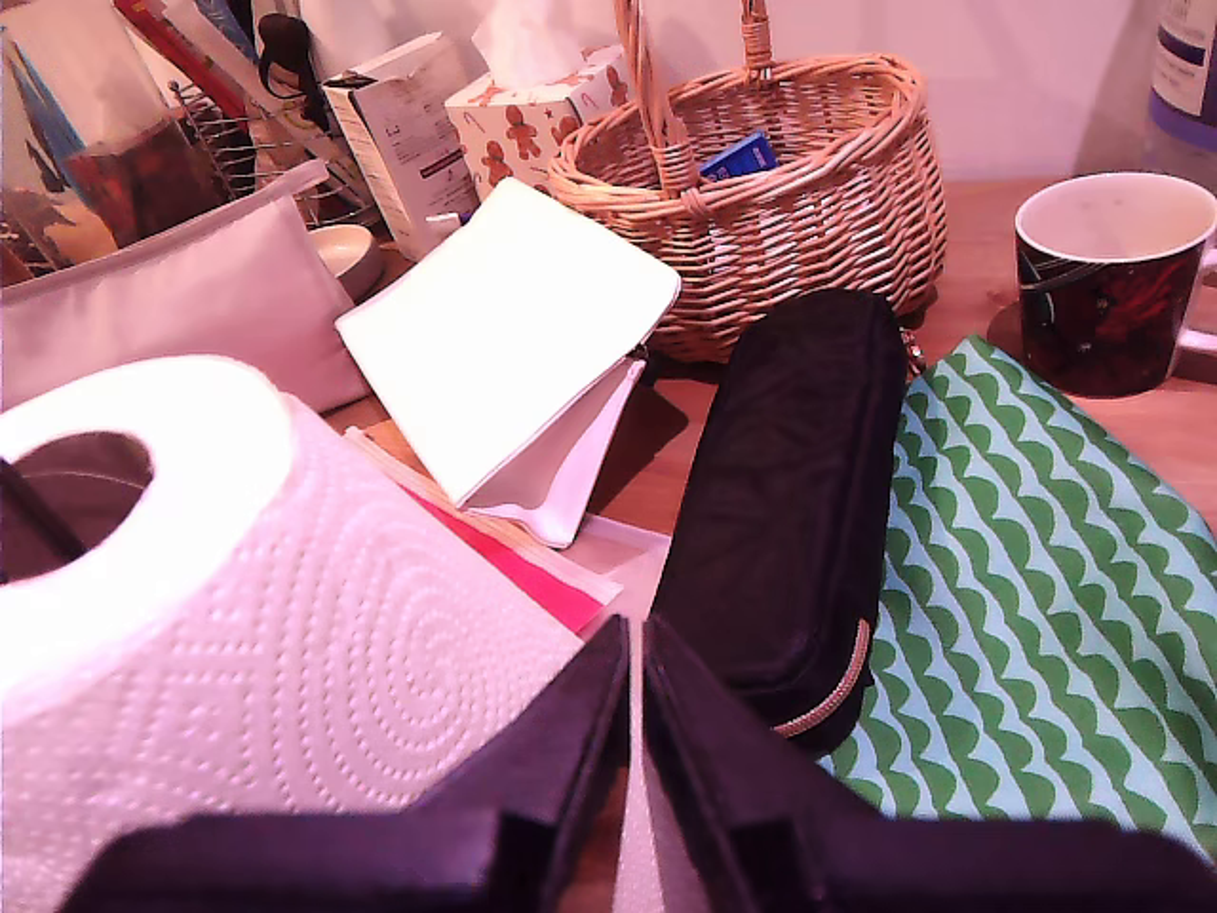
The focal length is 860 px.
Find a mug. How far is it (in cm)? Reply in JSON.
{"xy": [1113, 276], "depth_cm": 36.7}
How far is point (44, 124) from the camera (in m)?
0.751
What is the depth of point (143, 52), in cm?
74.0
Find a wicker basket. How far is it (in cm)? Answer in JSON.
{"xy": [761, 191], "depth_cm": 41.0}
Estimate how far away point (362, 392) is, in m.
0.587
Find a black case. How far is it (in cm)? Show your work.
Position in the image: (801, 493)
Endpoints: (681, 503), (885, 530)
Size in pixels = √((885 − 681)² + (530 − 503)²) = 206 px
True size ≈ 8.4 cm
Distance = focal length × true size ÷ size in pixels = 860 × 8.4 ÷ 206 = 35.1 cm
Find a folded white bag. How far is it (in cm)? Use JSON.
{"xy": [506, 331], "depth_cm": 44.5}
